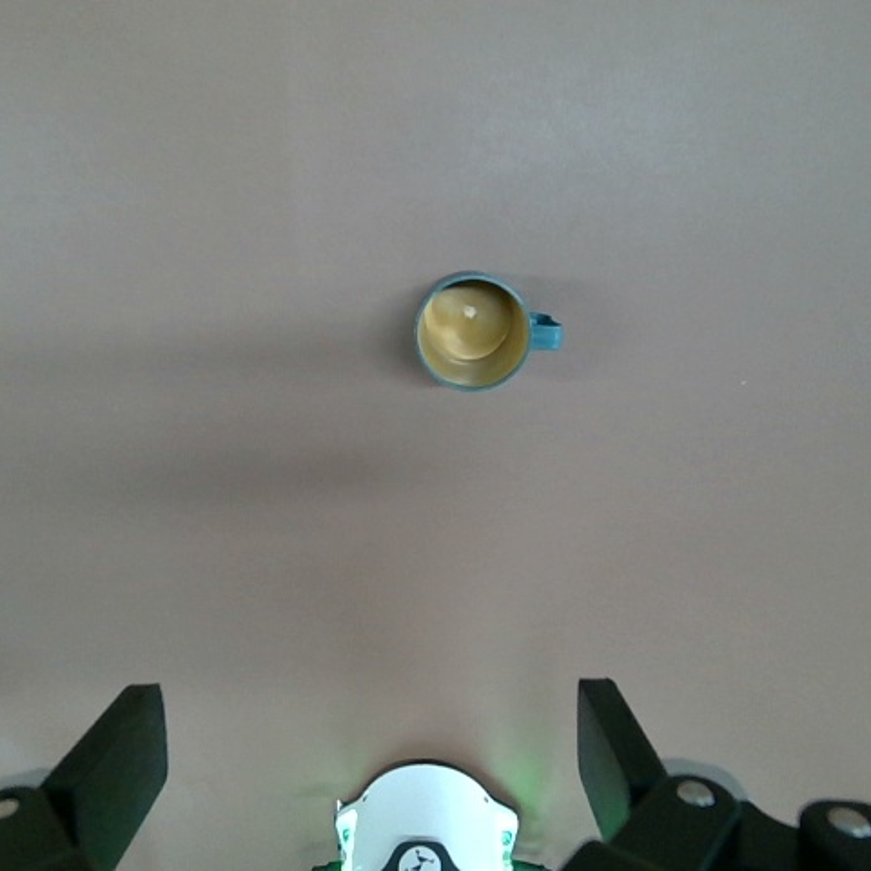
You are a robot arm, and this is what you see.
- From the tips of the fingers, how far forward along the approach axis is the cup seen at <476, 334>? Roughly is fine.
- Roughly 0.43 metres
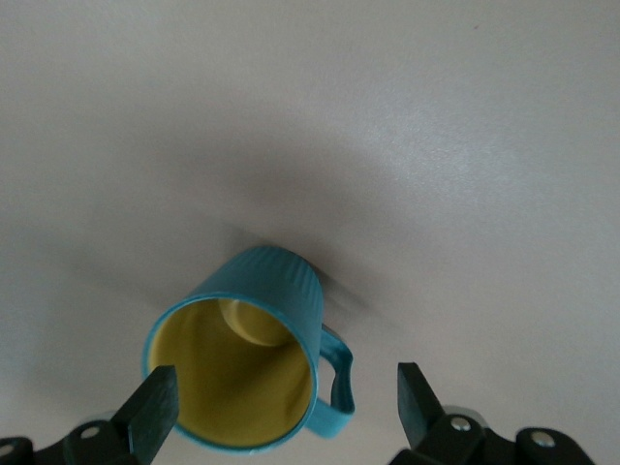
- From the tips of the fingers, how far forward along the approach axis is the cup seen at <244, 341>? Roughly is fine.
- Roughly 0.09 metres
